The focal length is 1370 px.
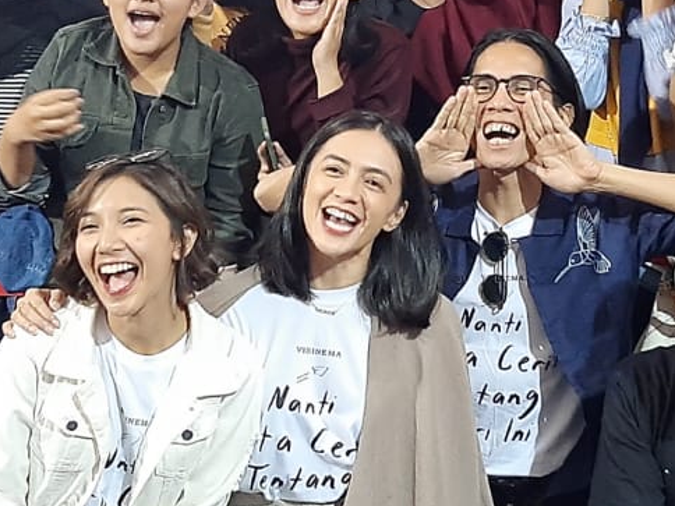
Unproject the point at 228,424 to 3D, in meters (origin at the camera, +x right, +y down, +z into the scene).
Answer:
(-0.20, 0.32, 2.56)

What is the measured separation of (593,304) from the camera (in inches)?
106

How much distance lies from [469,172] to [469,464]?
0.59 metres

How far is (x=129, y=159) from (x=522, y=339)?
0.86 metres

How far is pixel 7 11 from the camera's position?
11.2ft

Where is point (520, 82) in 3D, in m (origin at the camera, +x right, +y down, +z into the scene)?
(0.35, -0.33, 2.63)

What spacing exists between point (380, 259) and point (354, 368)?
0.22 metres

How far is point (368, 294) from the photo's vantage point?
263cm

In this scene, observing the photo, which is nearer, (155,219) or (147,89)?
(155,219)

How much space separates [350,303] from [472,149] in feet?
1.28

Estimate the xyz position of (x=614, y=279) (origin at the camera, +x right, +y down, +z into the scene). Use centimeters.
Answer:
(55, 5, 270)

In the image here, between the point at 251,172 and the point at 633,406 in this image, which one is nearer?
the point at 633,406

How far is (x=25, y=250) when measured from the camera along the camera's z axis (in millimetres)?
2930

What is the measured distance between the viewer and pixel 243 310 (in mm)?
2695

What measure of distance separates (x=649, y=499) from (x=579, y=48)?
101 centimetres

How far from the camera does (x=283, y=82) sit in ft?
10.4

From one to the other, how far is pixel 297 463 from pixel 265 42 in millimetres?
1058

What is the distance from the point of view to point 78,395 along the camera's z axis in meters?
2.51

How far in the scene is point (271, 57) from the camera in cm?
323

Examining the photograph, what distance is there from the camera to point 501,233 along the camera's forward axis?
2754 mm

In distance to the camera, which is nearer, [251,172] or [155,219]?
[155,219]
